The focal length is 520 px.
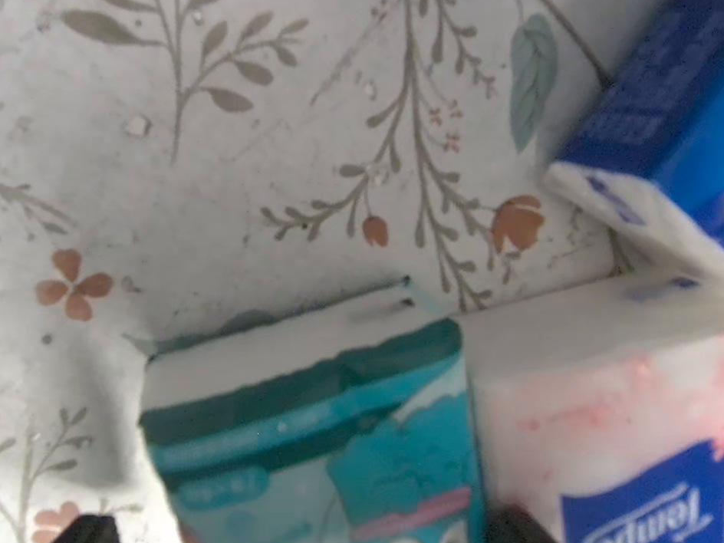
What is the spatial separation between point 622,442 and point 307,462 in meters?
0.054

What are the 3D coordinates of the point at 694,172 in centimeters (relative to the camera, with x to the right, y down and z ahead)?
(5.0, -1.4, 8.6)

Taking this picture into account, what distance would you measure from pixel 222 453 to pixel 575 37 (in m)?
0.095

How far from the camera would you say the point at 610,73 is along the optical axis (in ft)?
0.355

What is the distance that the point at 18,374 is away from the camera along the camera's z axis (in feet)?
0.292

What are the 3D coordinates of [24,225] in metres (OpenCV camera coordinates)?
(-0.059, -0.007, 0.082)

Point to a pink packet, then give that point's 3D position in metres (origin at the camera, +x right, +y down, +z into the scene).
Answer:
(610, 425), at (0.041, 0.024, 0.094)

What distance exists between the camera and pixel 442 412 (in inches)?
3.33

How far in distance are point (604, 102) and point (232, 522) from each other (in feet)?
0.311

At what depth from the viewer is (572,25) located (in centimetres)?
10.3

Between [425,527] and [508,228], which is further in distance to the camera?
[508,228]

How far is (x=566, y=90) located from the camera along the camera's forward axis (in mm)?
106

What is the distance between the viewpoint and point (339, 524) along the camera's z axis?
8.4 centimetres

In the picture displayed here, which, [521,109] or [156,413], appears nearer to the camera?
[156,413]

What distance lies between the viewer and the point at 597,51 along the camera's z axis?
0.347 ft

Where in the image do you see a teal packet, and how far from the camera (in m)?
(316, 449), 0.080 m

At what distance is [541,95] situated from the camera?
0.345 ft

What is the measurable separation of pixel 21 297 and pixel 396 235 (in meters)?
0.071
